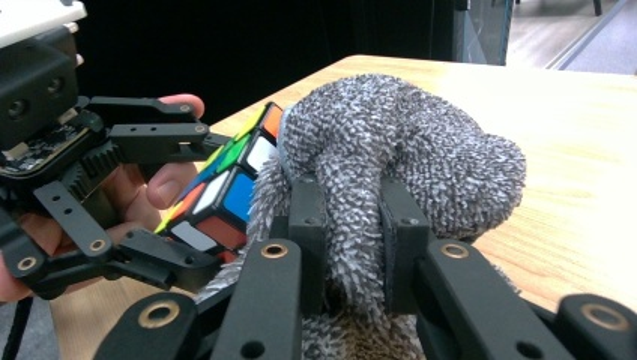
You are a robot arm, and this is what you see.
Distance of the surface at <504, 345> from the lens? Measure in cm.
About 4.7 centimetres from the camera.
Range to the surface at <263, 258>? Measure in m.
Looks like 0.067 metres.
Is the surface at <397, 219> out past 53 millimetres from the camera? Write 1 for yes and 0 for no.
1
